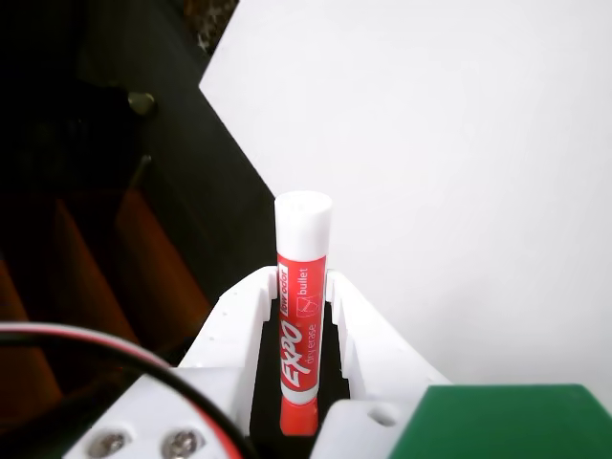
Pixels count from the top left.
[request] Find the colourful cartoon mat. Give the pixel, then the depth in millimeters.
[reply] The camera can't see the colourful cartoon mat from here.
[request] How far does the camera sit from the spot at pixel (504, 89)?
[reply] 256 mm
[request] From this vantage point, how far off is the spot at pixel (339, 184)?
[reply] 352 mm
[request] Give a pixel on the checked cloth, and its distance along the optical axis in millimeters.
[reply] I can't find the checked cloth in this picture.
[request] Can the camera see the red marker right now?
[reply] yes
